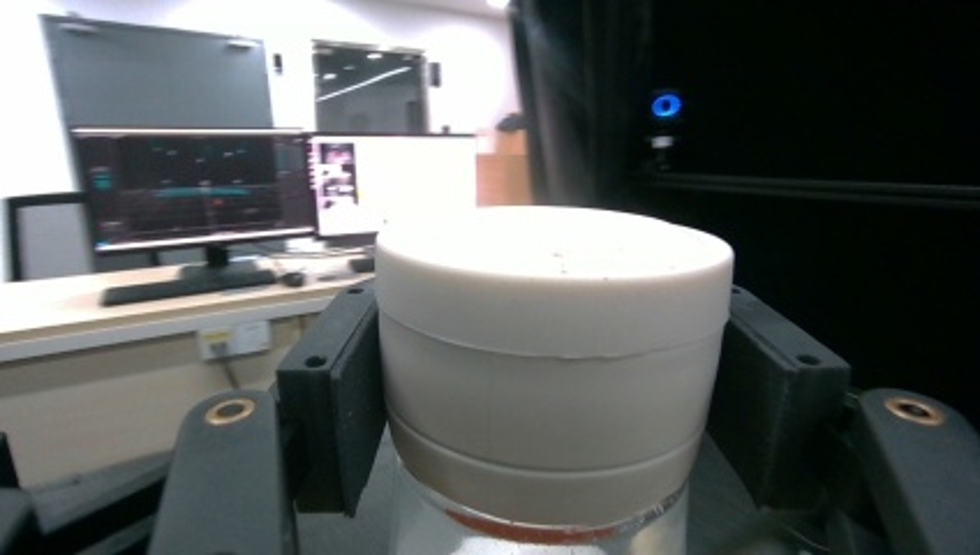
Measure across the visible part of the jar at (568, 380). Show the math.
True span ≈ 4.9 cm
Edges: (384, 380), (713, 380)
Span in the image = 713 - 384 = 329 px
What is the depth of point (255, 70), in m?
2.80
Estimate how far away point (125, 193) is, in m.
1.38
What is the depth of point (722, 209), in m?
1.33
